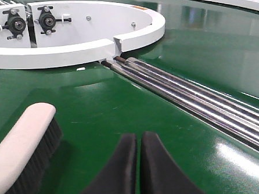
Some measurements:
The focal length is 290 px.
<question>Find: distance between gripper tips and the broom seen at 7,162. Round it.</question>
<answer>Approximately 19 centimeters</answer>
